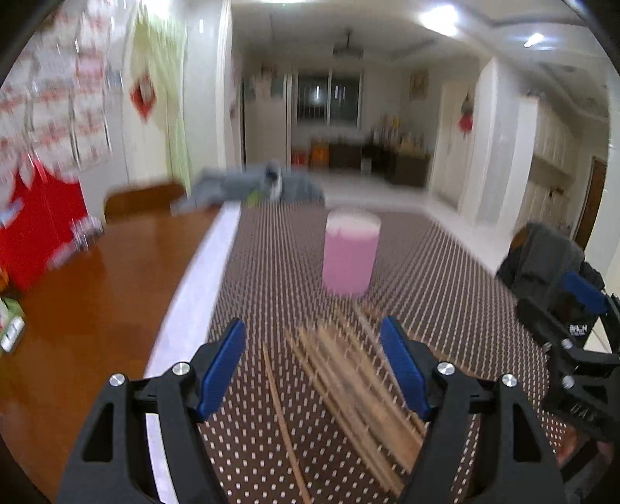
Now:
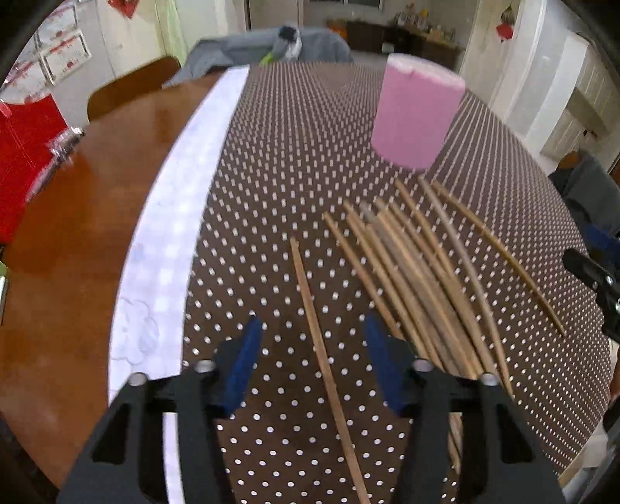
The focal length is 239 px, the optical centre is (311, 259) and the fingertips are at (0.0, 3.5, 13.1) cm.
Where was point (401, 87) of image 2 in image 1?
[334, 242]
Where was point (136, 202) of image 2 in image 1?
[147, 311]
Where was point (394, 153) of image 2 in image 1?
[336, 284]
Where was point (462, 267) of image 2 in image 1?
[382, 370]
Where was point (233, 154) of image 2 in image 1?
[228, 286]
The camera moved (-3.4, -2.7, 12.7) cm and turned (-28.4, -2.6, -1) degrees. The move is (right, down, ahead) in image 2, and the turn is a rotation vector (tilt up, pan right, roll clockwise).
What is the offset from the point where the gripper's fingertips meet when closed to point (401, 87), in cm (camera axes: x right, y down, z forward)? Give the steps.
Same point in image 1: (334, 242)
Lens distortion: too large to triangulate
Depth by eye: about 18.6 cm
Right of the camera: about 9.2 cm
Down from the camera: about -17.7 cm
Offset = (right, down, depth) - fingertips = (9.2, -17.7, 18.6) - (0.0, 3.5, 13.1) = (9.2, -21.2, 5.5) cm
Between the fingers? no
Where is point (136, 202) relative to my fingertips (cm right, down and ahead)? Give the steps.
Same point in image 1: (147, 311)
Lens distortion: too large to triangulate
Depth by eye: about 20.6 cm
Right of the camera: about -19.3 cm
Down from the camera: about -6.2 cm
Offset = (right, down, depth) - fingertips = (-19.3, -6.2, 20.6) - (0.0, 3.5, 13.1) = (-19.3, -9.7, 7.5) cm
Between the fingers? no
